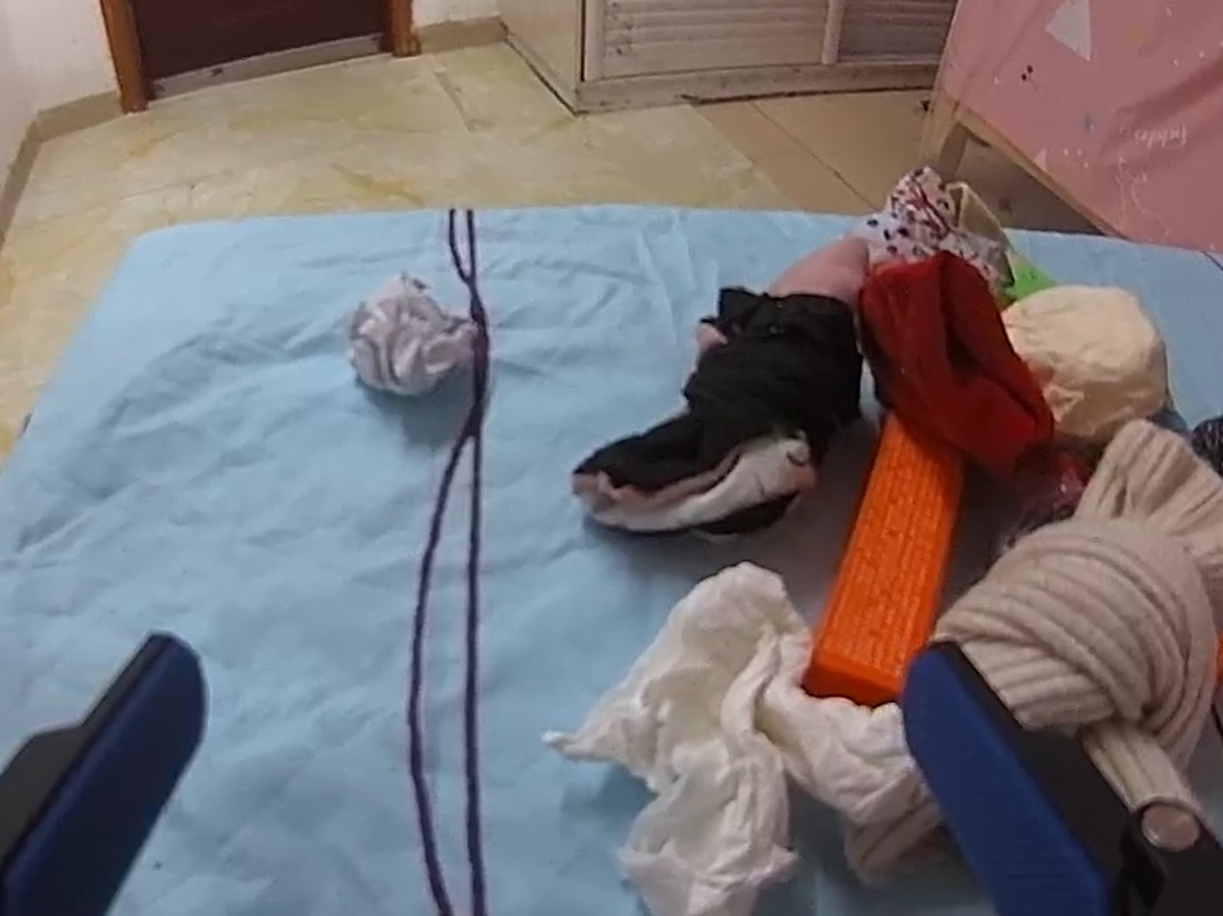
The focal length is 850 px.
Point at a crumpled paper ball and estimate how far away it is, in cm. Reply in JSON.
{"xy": [411, 336], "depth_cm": 23.3}
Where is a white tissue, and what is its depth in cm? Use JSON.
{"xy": [710, 789], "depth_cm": 14.3}
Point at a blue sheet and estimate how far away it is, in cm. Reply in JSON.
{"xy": [262, 544], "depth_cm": 20.8}
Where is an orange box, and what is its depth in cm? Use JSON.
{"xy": [894, 568], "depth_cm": 17.7}
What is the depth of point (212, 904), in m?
0.140
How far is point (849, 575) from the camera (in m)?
0.176
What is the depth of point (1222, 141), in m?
1.057
